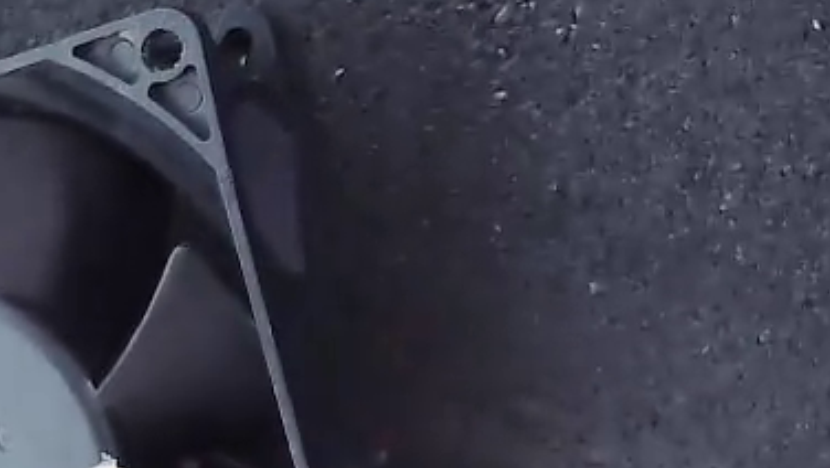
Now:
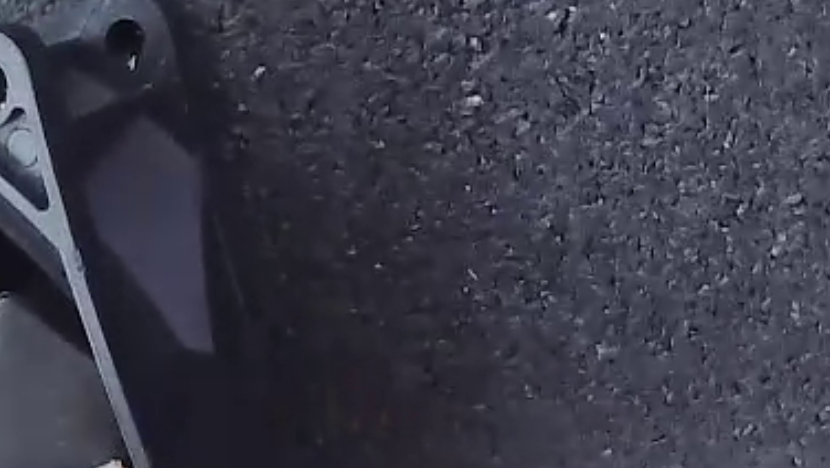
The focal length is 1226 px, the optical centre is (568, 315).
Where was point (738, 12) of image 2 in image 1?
[693, 28]
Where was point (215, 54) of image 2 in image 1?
[304, 58]
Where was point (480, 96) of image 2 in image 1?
[505, 91]
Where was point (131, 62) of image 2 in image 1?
[242, 60]
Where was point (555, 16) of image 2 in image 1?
[560, 31]
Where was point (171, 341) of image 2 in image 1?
[279, 253]
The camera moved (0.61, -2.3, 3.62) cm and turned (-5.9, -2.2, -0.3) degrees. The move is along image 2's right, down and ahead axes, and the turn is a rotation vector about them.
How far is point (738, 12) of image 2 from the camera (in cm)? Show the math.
Match in image 1: (693, 28)
Lens distortion: too large to triangulate
Depth by eye ~ 10.6 cm
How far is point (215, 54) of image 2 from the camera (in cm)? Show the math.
Match in image 1: (304, 58)
Lens distortion: too large to triangulate
Depth by eye ~ 11.0 cm
